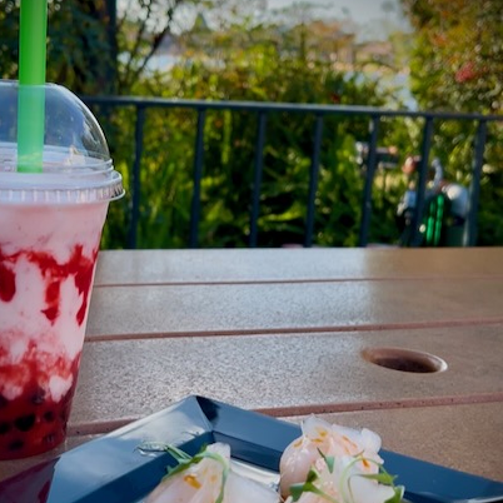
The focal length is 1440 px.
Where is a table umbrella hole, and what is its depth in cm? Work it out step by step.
Pixel: (404, 359)
Endpoints: (362, 353), (446, 365)
Size in the image = √((446 − 362)² + (365 − 353)²) = 85 px
Real size ≈ 4.8 cm
Depth = focal length × real size / size in the image = 1440 × 4.8 / 85 = 81.3 cm
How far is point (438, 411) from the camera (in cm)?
71.6
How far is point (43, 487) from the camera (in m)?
0.57
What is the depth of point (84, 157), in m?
0.65
